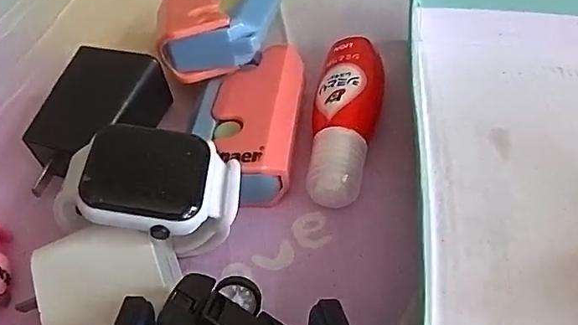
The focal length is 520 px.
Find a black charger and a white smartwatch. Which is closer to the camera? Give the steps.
Black charger: pixel (104, 97), depth ≈ 19.5 cm
White smartwatch: pixel (154, 185), depth ≈ 14.7 cm
Compare the depths: 14.7 < 19.5
Answer: white smartwatch
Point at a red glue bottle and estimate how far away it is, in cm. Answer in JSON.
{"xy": [343, 110], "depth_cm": 17.8}
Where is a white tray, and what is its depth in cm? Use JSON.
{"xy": [535, 172], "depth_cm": 16.2}
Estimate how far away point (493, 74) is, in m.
0.193
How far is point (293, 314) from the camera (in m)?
0.154
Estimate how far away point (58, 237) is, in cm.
18.9
